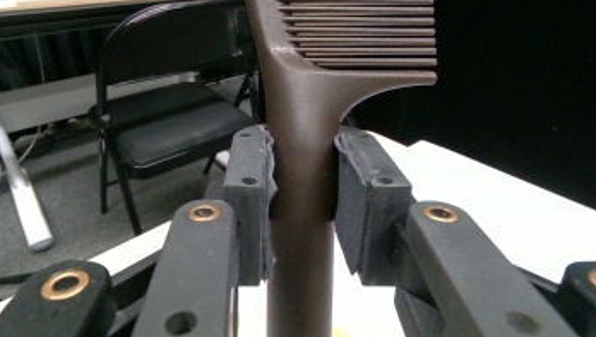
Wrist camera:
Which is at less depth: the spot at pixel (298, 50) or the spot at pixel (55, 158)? spot at pixel (298, 50)
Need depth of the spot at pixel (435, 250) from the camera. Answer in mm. 65
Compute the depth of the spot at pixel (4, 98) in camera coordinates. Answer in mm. 1217
